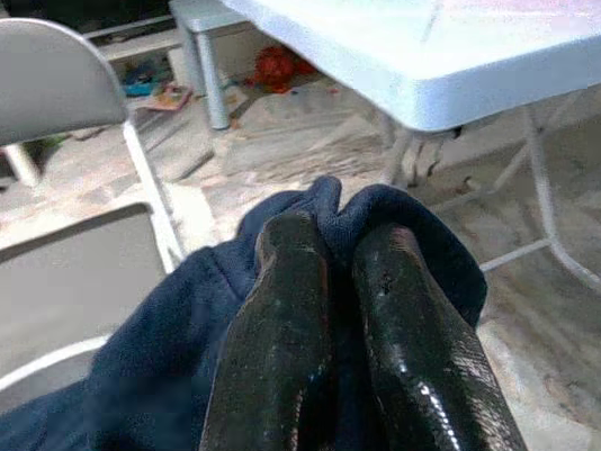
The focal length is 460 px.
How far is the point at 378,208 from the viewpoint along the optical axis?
92 mm

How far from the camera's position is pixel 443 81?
0.333m

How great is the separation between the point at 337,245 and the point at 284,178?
1452 mm

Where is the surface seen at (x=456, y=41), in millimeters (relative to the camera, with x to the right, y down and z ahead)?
(132, -157, 382)

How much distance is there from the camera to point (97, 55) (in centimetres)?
73.0

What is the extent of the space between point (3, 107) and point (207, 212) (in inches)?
30.02

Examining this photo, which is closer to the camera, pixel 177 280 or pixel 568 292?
pixel 177 280

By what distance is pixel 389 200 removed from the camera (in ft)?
0.307

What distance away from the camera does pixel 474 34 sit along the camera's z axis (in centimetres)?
39.3

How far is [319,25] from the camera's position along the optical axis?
48.1cm

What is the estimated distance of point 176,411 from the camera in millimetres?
106

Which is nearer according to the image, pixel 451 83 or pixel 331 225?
pixel 331 225

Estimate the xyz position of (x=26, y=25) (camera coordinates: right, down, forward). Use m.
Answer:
(-0.434, -0.317, 0.713)

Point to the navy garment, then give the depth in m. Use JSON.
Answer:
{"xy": [388, 215], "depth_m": 0.094}

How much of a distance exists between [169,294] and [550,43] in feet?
1.219

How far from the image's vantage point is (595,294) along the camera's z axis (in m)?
1.043

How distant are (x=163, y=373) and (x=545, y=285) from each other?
3.786ft

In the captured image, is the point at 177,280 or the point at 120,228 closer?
the point at 177,280
